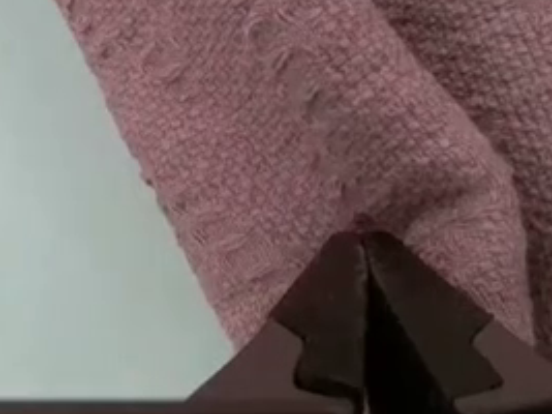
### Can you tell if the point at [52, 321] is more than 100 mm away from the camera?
Yes.

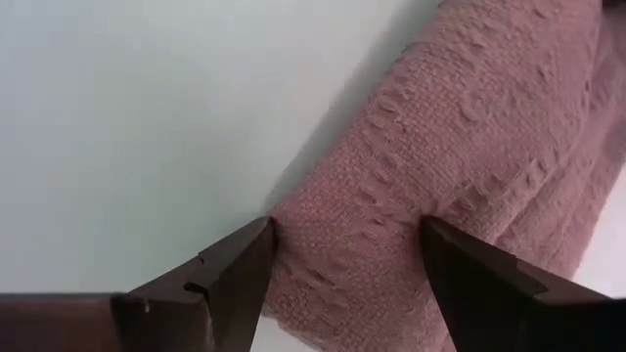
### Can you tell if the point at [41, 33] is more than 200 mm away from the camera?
No.

